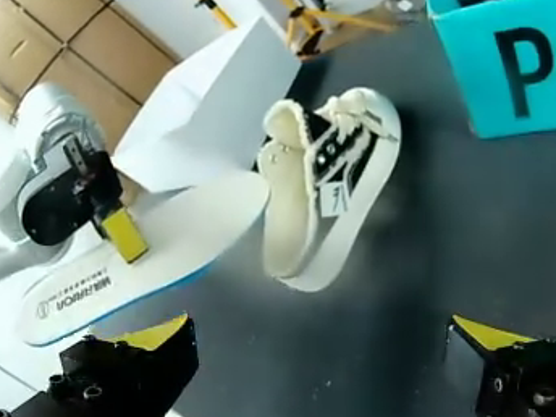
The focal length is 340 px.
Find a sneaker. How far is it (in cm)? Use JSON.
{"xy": [327, 164], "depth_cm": 33.2}
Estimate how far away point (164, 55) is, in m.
1.553
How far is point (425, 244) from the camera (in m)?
0.316
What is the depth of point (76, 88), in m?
1.176
